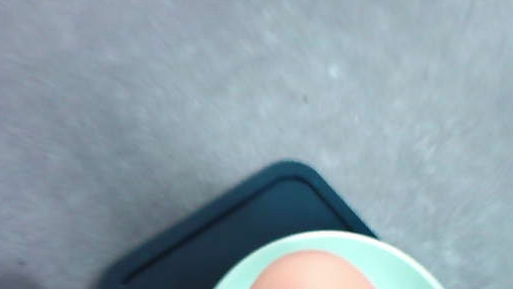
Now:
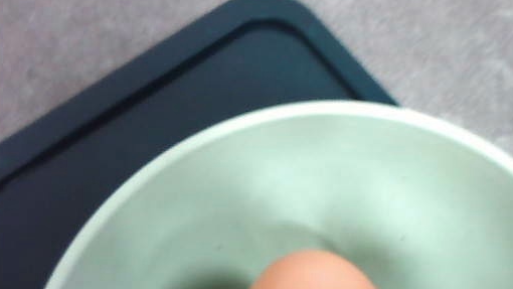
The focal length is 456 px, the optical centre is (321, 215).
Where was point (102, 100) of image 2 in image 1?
[199, 221]
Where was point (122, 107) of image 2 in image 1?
[209, 224]
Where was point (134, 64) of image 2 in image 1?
[217, 201]
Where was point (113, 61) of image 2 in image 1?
[203, 198]
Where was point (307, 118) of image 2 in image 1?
[315, 237]
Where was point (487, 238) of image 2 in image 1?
out of view
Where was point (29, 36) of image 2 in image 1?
[155, 183]
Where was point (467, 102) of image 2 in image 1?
[406, 222]
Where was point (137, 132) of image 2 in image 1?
[217, 238]
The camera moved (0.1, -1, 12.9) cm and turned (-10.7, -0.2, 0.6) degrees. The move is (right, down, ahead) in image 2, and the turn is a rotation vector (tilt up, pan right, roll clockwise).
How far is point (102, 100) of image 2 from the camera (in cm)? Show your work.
In image 1: (199, 221)
Lens distortion: small
Corrected for the turn = (199, 221) rotated by (10.7, 0.2, -0.6) degrees = (199, 136)
Disparity in x = 199 - 102 = 97 px
Pixels from centre = 199 - 321 = -122 px
Depth = (focal length · move right - pixels from centre · move ahead) / disparity = (456 · 0.1 - (-122) · 12.9) / 97 = (45.6 - (-1573.8)) / 97 = 1619.4 / 97 = 16.7 cm
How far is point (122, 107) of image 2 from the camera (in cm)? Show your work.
In image 1: (209, 224)
Lens distortion: small
Corrected for the turn = (209, 224) rotated by (10.7, 0.2, -0.6) degrees = (209, 139)
Disparity in x = 209 - 122 = 87 px
Pixels from centre = 209 - 321 = -112 px
Depth = (focal length · move right - pixels from centre · move ahead) / disparity = (456 · 0.1 - (-112) · 12.9) / 87 = (45.6 - (-1444.8)) / 87 = 1490.4 / 87 = 17.1 cm
